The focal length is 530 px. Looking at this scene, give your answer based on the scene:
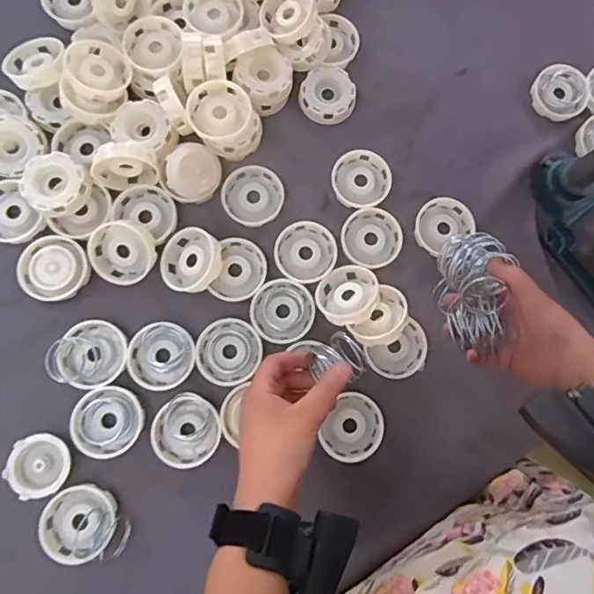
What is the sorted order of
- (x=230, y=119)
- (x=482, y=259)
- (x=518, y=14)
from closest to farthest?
(x=482, y=259)
(x=230, y=119)
(x=518, y=14)

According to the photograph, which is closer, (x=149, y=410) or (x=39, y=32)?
(x=149, y=410)

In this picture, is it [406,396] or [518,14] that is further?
[518,14]

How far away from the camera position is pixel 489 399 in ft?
1.81

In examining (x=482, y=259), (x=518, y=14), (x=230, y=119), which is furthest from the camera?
(x=518, y=14)

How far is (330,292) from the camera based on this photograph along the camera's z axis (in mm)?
577

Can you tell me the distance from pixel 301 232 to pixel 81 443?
1.013 ft

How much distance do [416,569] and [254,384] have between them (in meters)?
0.20

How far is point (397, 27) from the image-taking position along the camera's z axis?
2.019ft

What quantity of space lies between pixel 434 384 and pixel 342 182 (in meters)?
0.24

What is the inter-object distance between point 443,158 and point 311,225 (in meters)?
0.18

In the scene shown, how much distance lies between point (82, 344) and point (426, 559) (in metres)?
0.38

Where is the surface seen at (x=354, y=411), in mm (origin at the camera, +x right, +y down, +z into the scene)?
(61, 117, 565)

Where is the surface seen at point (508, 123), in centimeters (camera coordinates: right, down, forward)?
(25.5, -21.0, 60.0)

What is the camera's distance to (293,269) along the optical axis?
576mm

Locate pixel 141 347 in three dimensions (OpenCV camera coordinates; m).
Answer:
(-0.163, 0.050, 0.586)

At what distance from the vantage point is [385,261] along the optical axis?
580 millimetres

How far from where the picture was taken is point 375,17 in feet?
2.01

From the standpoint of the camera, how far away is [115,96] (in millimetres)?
578

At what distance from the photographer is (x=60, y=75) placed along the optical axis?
573mm

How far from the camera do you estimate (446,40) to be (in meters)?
0.62

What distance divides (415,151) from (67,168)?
384mm
